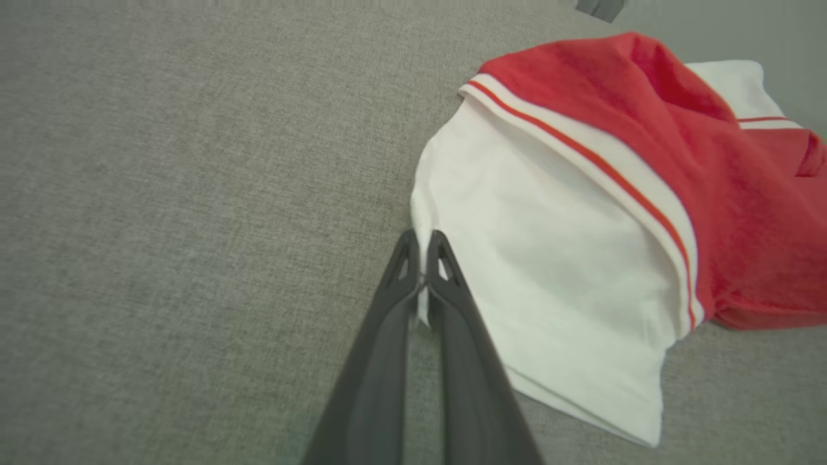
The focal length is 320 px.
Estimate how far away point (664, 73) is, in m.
0.14
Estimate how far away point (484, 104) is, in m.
0.16
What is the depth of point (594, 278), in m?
0.12
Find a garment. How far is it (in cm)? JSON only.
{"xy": [621, 185], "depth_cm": 12.2}
